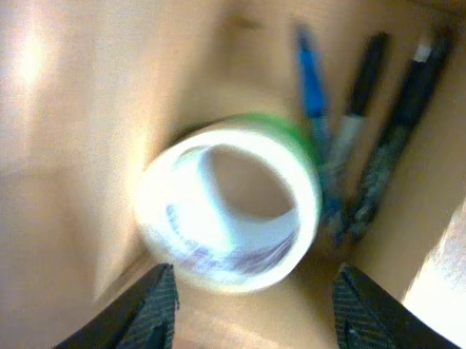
How far would my fingertips travel in a straight line to get to the white tape roll seen at <233, 250>?
A) 227 millimeters
B) 132 millimeters
Answer: B
